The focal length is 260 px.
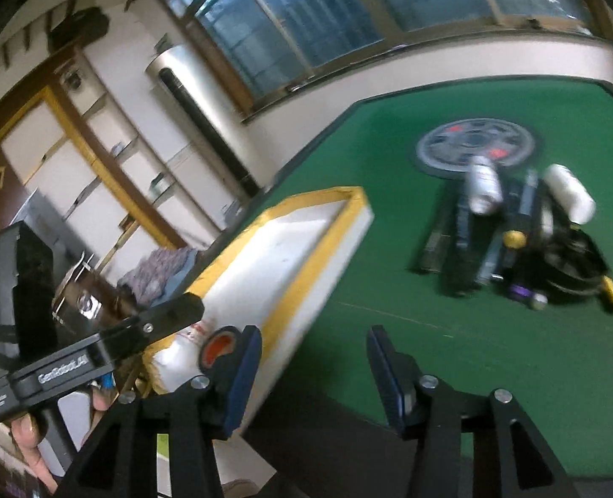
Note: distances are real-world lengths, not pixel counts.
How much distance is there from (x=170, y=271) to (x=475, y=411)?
1742 mm

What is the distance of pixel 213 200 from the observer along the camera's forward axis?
211.1cm

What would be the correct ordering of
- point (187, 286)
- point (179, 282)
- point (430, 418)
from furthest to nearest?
point (179, 282) > point (187, 286) > point (430, 418)

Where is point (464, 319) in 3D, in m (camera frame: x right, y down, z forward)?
(0.117, 0.051, 0.162)

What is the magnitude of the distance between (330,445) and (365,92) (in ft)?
5.26

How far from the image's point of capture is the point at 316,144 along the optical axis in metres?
0.65

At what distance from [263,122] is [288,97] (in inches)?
12.91

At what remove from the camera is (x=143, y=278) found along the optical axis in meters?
1.40

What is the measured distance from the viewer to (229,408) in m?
0.07

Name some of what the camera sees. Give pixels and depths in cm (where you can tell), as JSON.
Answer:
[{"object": "tray", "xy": [316, 237]}, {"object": "bottle", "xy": [181, 355], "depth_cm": 27.4}]

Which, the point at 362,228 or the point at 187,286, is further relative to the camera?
the point at 187,286

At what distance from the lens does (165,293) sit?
1410mm

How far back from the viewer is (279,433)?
165 millimetres

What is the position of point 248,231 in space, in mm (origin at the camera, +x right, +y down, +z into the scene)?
(-89, -27, 393)

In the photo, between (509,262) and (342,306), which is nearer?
(509,262)

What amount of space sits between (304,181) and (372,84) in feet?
3.81

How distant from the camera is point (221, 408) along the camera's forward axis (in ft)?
0.22

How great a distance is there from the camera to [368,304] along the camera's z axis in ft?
0.72
